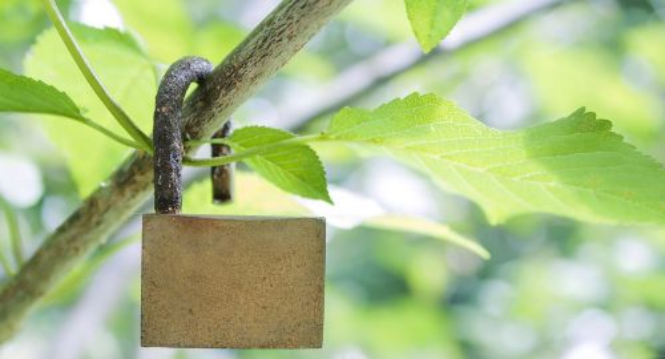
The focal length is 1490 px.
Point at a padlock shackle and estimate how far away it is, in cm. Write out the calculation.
Position in the image: (173, 130)
Endpoints: (161, 213), (184, 57)
Apparent size = √((184 − 161)² + (213 − 57)²) = 158 px
True size ≈ 3.4 cm
Depth = focal length × true size ÷ apparent size = 1490 × 3.4 ÷ 158 = 32.1 cm
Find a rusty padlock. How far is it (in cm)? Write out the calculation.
Position in the image: (221, 257)
Endpoints: (160, 84), (269, 347)
Apparent size = √((269 − 160)² + (347 − 84)²) = 285 px
True size ≈ 6.4 cm
Depth = focal length × true size ÷ apparent size = 1490 × 6.4 ÷ 285 = 33.5 cm
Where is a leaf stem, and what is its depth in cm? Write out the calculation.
Position in the image: (245, 152)
Endpoints: (182, 161), (325, 137)
Apparent size = √((325 − 182)² + (161 − 137)²) = 145 px
True size ≈ 3.2 cm
Depth = focal length × true size ÷ apparent size = 1490 × 3.2 ÷ 145 = 32.9 cm
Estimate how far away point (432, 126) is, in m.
0.337
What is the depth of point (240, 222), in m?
0.333
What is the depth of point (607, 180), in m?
0.345
